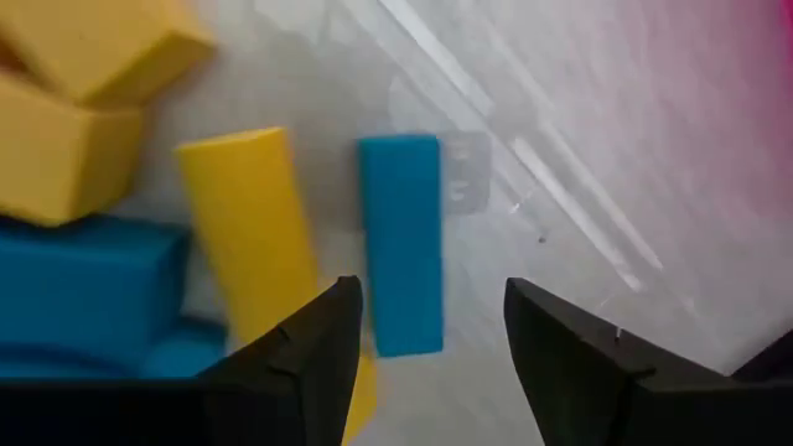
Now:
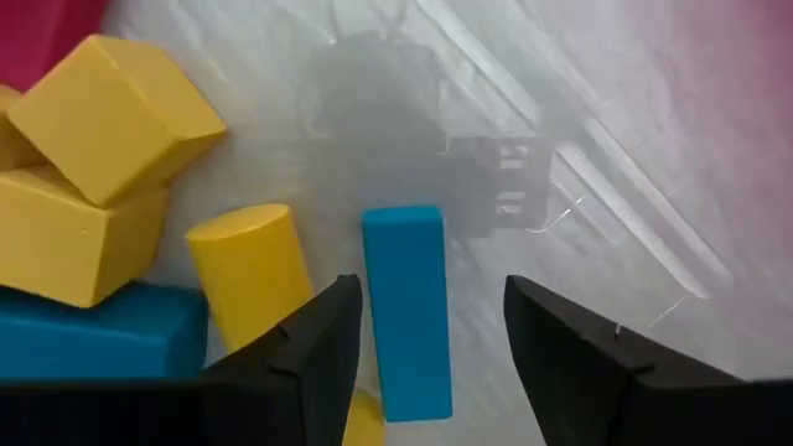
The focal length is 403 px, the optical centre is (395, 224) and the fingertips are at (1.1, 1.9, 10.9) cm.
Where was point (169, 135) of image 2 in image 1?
[164, 26]
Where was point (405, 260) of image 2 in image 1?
[403, 189]
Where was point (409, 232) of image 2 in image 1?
[408, 158]
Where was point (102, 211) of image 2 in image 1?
[84, 111]
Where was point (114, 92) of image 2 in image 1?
out of view
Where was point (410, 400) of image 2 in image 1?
[403, 336]
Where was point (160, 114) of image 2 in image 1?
[154, 10]
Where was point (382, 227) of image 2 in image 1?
[381, 151]
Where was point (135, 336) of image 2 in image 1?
[116, 258]
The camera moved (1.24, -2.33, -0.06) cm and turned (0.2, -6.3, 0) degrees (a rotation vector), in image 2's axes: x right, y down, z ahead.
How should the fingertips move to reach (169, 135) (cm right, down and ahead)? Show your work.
Match in image 1: (164, 26)
Lens distortion: small
With the camera's turn undone = (164, 26) rotated by (-0.2, 6.3, 0) degrees = (220, 38)
Parallax in y = 38 − 135 = -97 px
Pixels from centre = 38 − 224 = -186 px
Depth = (focal length × move down − pixels from centre × move ahead) / parallax = (403 × (-2.33) − (-186) × (-0.06)) / (-97) = (-938.99 − 11.16) / (-97) = -950.15 / (-97) = 9.8 cm
Right of the camera = (x − centre x) × depth / focal length = (169 − 395) × 9.8 / 403 = -5.5 cm
Down from the camera = (y − centre y) × depth / focal length = (135 − 224) × 9.8 / 403 = -2.2 cm
From the fingertips = (right, down, depth) − fingertips = (-5.5, -2.2, 9.8) − (1.1, 1.9, 10.9) = (-6.6, -4.1, -1.1) cm
Is that point where the fingertips would close? no
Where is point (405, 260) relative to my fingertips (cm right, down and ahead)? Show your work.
Match in image 1: (403, 189)
Lens distortion: small
With the camera's turn undone = (403, 189) rotated by (-0.2, 6.3, 0) degrees = (448, 190)
Parallax in y = 190 − 260 = -70 px
Pixels from centre = 190 − 224 = -34 px
Depth = (focal length × move down − pixels from centre × move ahead) / parallax = (403 × (-2.33) − (-34) × (-0.06)) / (-70) = (-938.99 − 2.04) / (-70) = -941.03 / (-70) = 13.4 cm
Right of the camera = (x − centre x) × depth / focal length = (405 − 395) × 13.4 / 403 = 0.3 cm
Down from the camera = (y − centre y) × depth / focal length = (260 − 224) × 13.4 / 403 = 1.2 cm
From the fingertips = (right, down, depth) − fingertips = (0.3, 1.2, 13.4) − (1.1, 1.9, 10.9) = (-0.8, -0.7, 2.5) cm
Is that point where the fingertips would close? no
